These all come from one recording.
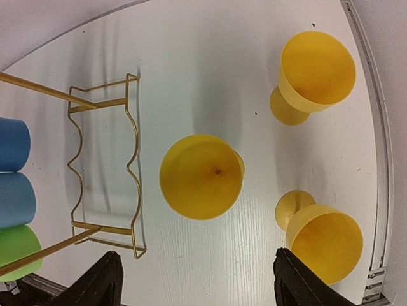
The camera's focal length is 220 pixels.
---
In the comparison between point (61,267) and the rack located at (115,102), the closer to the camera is the rack located at (115,102).
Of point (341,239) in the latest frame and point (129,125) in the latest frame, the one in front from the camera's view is point (341,239) in the latest frame.
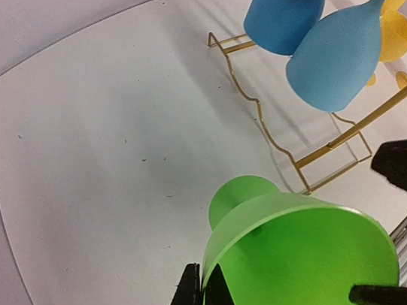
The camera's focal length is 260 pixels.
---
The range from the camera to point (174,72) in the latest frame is 46.6 cm.
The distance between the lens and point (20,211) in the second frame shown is 37.8 cm.
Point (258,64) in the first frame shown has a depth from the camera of 35.9 cm.
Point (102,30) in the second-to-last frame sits 43.8 cm from the camera.
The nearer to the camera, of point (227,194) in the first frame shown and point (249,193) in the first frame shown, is point (227,194) in the first frame shown.
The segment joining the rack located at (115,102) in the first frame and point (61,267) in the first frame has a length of 45.9 cm.
